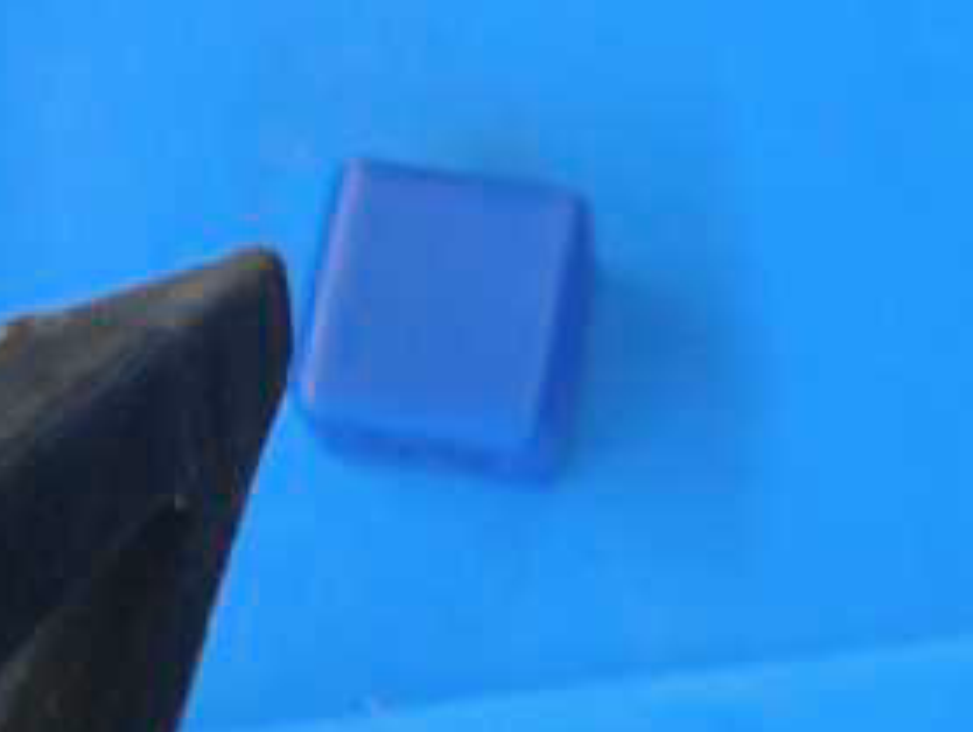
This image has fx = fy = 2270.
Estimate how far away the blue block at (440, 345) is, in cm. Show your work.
True span ≈ 4.4 cm
Edges: (424, 458), (466, 177)
Span in the image = √((466 − 424)² + (458 − 177)²) = 284 px
Distance = focal length × true span / span in the image = 2270 × 4.4 / 284 = 35.2 cm
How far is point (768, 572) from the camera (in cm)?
37.6
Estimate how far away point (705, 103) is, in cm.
40.1
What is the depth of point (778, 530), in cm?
37.8
